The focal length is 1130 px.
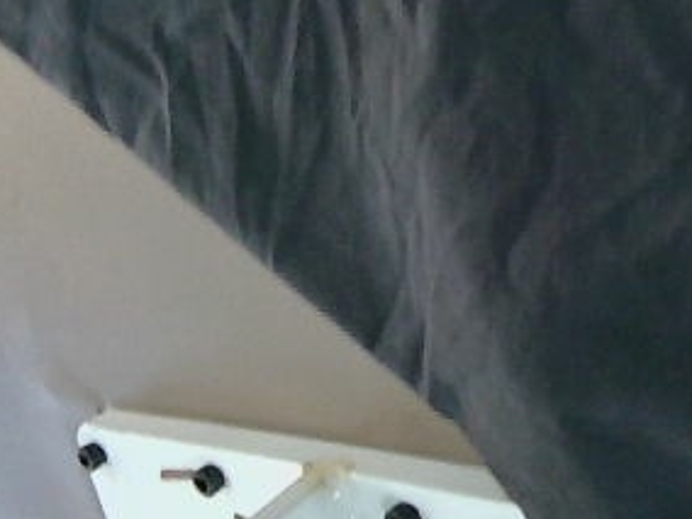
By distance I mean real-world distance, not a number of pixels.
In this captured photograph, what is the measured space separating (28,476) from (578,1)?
35.1cm

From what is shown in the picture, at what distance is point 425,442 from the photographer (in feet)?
1.101

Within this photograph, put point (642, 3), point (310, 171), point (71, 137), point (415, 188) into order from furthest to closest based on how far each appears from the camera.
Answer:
point (71, 137), point (310, 171), point (415, 188), point (642, 3)

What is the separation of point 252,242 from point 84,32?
0.082 m

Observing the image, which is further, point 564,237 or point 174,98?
point 174,98

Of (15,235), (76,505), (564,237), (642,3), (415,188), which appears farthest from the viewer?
(76,505)

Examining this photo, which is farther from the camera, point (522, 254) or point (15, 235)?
point (15, 235)

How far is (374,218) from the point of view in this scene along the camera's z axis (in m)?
0.309

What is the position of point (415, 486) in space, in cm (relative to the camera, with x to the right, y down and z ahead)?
(2.1, 6.7, 33.3)

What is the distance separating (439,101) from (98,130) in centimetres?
14.2

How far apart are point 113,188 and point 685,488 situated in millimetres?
210

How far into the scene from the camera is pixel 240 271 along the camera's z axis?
1.175 ft

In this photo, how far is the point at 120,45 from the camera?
345 millimetres

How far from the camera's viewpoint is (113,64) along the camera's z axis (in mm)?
352

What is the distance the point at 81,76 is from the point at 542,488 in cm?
19.2

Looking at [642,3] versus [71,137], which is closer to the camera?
[642,3]

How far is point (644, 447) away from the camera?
0.892 feet

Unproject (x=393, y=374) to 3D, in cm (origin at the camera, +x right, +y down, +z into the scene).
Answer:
(1.4, 3.4, 33.4)

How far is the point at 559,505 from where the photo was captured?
0.295 m

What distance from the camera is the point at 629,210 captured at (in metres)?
0.253

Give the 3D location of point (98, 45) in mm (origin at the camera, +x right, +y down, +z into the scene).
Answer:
(-75, -66, 352)

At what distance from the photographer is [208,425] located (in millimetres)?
400

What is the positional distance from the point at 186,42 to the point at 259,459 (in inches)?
5.40
